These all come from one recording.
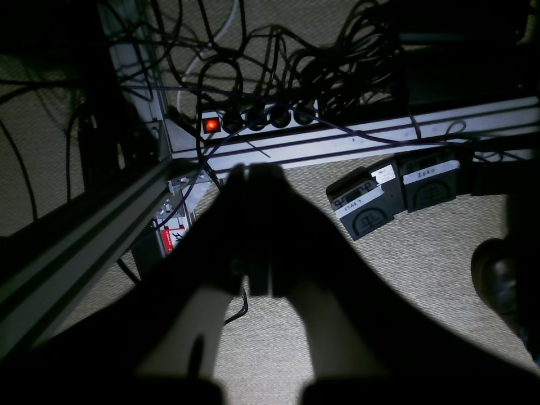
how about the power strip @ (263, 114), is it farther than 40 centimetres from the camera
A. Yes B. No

A.

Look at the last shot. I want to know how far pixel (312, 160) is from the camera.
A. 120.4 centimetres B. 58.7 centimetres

B.

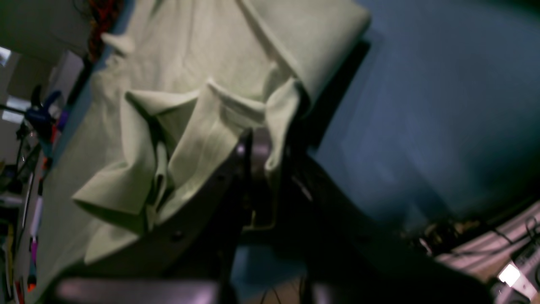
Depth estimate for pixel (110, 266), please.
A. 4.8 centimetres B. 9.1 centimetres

A.

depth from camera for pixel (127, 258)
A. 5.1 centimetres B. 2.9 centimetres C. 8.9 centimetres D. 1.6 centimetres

A.

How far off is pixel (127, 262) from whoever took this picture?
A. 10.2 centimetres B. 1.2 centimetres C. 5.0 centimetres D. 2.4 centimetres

C.

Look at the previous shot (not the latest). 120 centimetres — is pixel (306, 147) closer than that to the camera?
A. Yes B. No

A.

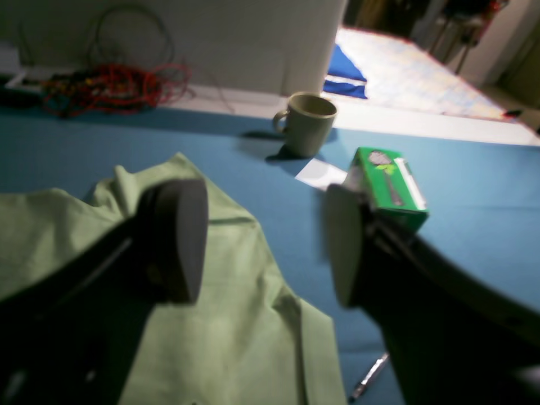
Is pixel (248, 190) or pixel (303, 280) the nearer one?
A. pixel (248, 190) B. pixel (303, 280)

B.

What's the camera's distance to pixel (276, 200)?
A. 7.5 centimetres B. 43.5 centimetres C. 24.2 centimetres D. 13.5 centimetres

B.

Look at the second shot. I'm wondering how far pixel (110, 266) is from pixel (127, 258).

0.3 centimetres

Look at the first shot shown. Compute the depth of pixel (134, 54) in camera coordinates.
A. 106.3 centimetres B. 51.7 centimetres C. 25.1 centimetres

B.

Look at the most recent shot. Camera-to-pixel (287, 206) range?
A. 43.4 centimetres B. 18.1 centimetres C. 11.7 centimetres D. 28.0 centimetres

A.

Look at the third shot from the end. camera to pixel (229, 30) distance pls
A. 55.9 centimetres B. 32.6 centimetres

A.

